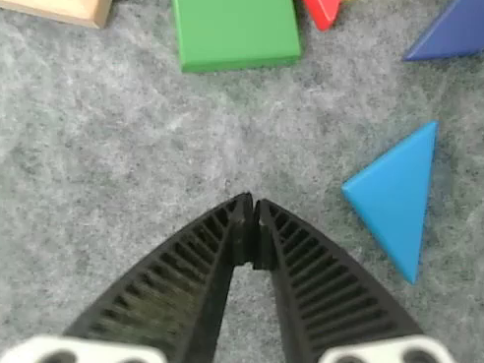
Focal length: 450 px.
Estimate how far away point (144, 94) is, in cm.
13.7
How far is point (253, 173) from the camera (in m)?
0.136
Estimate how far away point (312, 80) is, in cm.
13.9
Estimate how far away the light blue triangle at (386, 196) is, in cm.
12.7
